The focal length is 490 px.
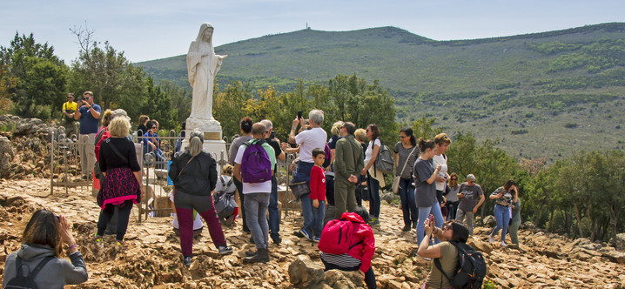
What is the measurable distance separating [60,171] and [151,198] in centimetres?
537

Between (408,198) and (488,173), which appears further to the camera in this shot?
(488,173)

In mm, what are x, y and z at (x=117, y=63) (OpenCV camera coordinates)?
(-14287, -5912, 35775)

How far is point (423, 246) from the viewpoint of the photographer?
5129 mm

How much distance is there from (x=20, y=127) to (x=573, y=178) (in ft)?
111

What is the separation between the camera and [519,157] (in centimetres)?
7451

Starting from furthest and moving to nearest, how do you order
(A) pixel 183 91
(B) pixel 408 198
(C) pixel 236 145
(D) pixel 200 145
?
(A) pixel 183 91 → (B) pixel 408 198 → (C) pixel 236 145 → (D) pixel 200 145

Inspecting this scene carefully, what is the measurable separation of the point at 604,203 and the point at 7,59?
162 ft

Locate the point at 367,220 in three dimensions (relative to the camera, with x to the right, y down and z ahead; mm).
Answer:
(791, 1091, 7033)

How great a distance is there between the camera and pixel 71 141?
9.47 meters

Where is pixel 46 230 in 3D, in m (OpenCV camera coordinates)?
(-1.86, 0.60, 3.39)

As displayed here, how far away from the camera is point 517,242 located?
1057 cm

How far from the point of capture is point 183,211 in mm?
5761

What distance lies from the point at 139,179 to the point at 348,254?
2.70 m

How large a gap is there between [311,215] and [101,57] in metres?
32.3

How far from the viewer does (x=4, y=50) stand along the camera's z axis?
43996 millimetres

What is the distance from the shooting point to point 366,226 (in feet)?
18.2

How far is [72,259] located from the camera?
11.8 feet

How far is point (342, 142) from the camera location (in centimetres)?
734

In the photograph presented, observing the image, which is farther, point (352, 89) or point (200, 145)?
point (352, 89)

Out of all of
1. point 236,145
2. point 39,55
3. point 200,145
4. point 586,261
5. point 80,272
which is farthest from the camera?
point 39,55

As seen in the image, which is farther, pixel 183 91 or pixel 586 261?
pixel 183 91

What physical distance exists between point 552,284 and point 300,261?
473 cm
